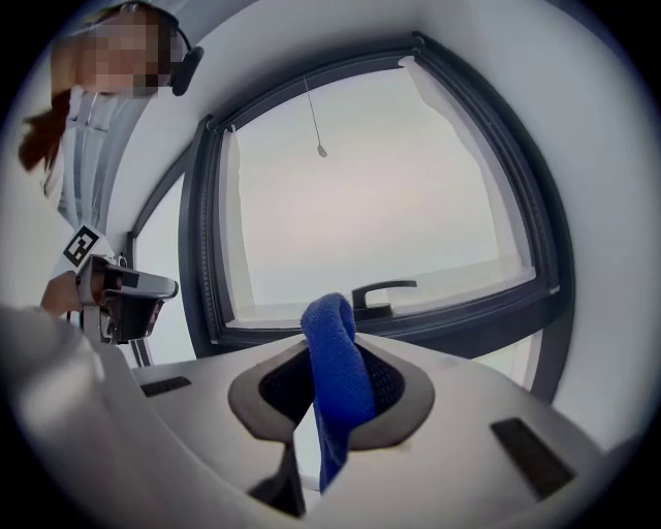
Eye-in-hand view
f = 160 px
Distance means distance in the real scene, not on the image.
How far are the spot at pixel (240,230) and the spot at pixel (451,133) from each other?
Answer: Approx. 63.7 centimetres
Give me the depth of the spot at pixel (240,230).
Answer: Approx. 43.2 centimetres
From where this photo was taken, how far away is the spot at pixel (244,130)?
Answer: Approx. 46.0 centimetres
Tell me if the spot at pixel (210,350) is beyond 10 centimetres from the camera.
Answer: Yep
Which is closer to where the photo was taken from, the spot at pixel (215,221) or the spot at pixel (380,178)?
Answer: The spot at pixel (380,178)
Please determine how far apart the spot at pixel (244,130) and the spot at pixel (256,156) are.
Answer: Approx. 19.8 centimetres
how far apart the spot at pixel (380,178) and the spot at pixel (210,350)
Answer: Approx. 63.9 centimetres
